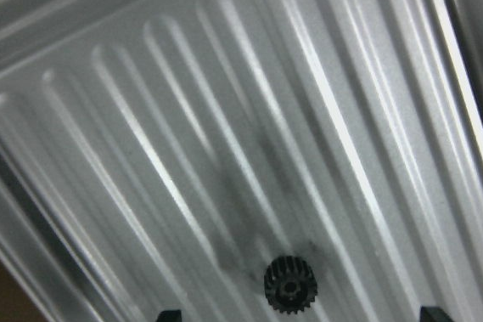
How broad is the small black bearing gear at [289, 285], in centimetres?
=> The small black bearing gear at [289, 285]: about 2 centimetres.
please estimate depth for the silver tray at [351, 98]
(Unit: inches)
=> 6 inches or so.
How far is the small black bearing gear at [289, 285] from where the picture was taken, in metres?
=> Around 0.17 metres.
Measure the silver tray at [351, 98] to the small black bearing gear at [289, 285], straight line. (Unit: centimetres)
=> Looks like 8 centimetres.
